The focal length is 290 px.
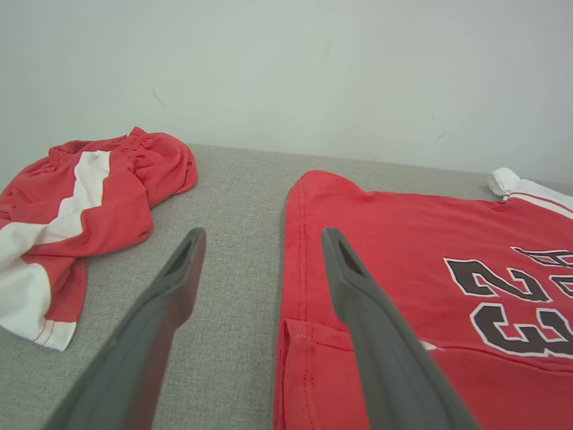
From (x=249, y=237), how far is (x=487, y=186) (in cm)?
34.9

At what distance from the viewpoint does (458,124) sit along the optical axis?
0.603m

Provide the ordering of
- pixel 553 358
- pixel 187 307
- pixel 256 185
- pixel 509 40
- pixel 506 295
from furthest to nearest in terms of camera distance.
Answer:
pixel 509 40 → pixel 256 185 → pixel 506 295 → pixel 553 358 → pixel 187 307

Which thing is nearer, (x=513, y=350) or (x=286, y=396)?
(x=286, y=396)

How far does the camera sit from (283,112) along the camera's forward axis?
569 mm

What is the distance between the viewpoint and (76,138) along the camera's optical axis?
0.575 m

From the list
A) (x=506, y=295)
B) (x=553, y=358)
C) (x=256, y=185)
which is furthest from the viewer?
(x=256, y=185)

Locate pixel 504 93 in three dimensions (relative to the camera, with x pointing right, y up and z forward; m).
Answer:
(0.409, 0.230, 0.568)

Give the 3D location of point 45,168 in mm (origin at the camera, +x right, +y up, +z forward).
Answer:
(-261, 50, 287)

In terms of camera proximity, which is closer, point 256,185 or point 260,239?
point 260,239

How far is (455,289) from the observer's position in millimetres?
236

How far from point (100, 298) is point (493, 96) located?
70.4 cm

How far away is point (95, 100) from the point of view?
1.751 feet

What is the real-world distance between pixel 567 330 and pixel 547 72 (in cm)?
55.1

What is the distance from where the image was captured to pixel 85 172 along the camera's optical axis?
26.0cm

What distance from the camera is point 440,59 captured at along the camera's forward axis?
528 millimetres

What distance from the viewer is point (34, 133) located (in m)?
0.563

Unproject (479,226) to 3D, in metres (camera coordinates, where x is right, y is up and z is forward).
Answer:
(0.194, -0.012, 0.310)

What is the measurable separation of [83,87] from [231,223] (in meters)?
0.493

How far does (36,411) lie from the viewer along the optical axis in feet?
0.472

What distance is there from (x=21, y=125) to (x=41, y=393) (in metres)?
0.653

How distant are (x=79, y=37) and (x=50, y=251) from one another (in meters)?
0.485

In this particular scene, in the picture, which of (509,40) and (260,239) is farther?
(509,40)
